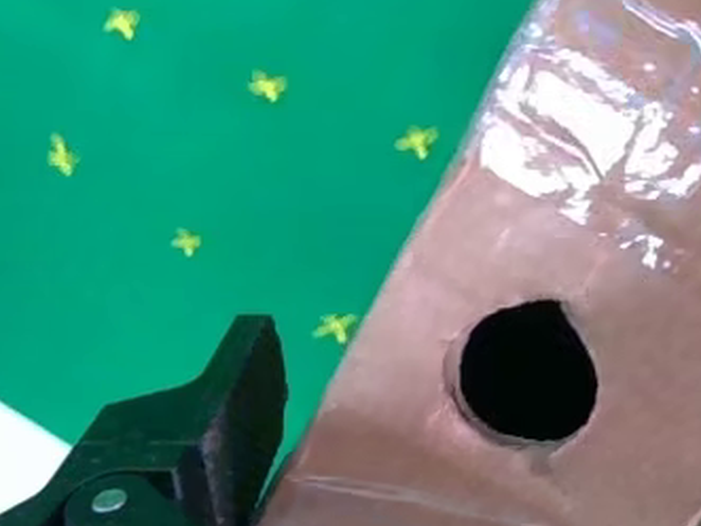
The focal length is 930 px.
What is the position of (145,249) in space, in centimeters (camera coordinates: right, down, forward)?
(-8.2, -0.5, 40.3)

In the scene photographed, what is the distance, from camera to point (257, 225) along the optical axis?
0.383m

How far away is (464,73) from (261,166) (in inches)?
3.54

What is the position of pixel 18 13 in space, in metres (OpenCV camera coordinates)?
(-0.124, -0.095, 0.383)

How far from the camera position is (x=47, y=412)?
1.471ft

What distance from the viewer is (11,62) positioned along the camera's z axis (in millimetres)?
391

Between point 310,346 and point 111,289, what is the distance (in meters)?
0.090

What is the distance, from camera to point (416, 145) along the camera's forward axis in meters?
0.349

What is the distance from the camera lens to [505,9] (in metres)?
0.323

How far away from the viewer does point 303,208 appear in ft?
1.228

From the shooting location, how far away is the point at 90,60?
1.248 ft

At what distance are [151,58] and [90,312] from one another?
0.386 ft

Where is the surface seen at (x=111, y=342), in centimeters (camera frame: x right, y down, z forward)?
(-10.2, 3.5, 42.6)

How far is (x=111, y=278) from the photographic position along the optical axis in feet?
1.355

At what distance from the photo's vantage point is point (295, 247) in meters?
0.381
